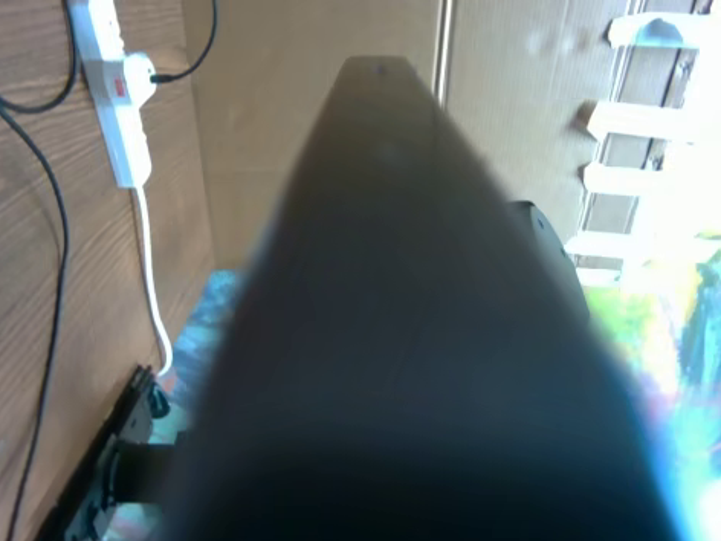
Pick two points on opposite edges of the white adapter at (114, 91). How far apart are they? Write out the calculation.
Actual span ~ 6.4 cm
Edge pixels: (93, 98), (150, 81)
Span in pixels = sqrt((150 - 93)**2 + (98 - 81)**2) = 59 px
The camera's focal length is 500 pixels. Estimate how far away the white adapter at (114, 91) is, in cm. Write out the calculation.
Depth = focal length * actual span / span in pixels = 500 * 6.4 / 59 = 54.2 cm
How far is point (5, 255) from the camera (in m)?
0.401
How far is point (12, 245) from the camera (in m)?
0.409
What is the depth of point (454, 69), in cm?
84.3
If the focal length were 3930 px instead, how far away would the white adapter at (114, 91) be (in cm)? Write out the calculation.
Depth = focal length * actual span / span in pixels = 3930 * 6.4 / 59 = 426.3 cm
